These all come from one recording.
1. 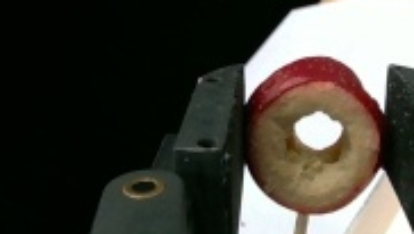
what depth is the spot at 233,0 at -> 139.8 cm
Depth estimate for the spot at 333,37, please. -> 48.8 cm
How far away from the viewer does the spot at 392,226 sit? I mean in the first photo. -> 26.0 cm
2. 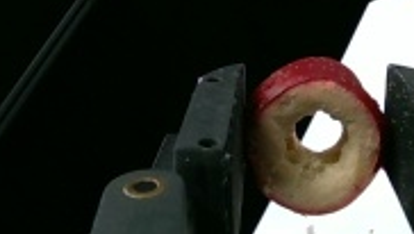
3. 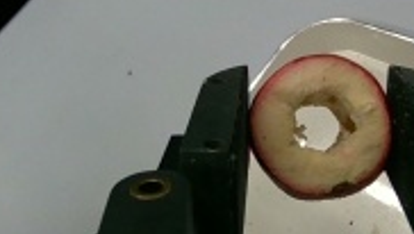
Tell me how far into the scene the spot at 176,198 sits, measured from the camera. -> 6.9 cm
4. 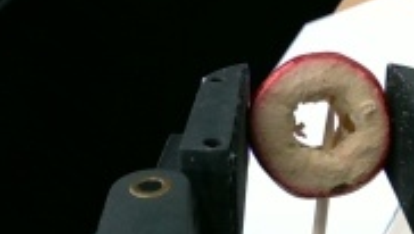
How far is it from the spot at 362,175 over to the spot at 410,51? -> 32.0 cm
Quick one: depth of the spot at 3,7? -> 115.0 cm
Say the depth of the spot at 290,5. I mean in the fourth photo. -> 145.2 cm
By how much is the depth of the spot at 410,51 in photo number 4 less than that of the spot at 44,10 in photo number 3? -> 9.7 cm
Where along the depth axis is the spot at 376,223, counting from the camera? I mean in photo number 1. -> 26.0 cm
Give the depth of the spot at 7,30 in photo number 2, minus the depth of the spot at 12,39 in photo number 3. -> 71.7 cm
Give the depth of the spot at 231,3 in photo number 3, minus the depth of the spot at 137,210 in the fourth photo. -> 25.4 cm
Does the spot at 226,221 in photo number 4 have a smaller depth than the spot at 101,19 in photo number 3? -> Yes
